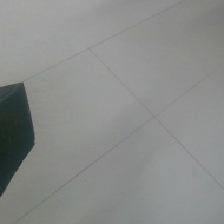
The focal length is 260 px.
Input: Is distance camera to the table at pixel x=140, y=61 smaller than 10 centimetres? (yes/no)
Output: No.
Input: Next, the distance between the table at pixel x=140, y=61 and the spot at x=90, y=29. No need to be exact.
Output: 6 centimetres.
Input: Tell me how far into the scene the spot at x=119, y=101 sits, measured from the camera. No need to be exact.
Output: 23 centimetres.
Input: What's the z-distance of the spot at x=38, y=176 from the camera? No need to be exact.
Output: 19 centimetres.
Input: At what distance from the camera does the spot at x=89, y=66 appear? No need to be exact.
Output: 24 centimetres.
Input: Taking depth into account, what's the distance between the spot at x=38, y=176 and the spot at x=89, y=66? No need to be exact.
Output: 11 centimetres.
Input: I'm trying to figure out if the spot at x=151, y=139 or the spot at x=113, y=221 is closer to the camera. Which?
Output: The spot at x=113, y=221.
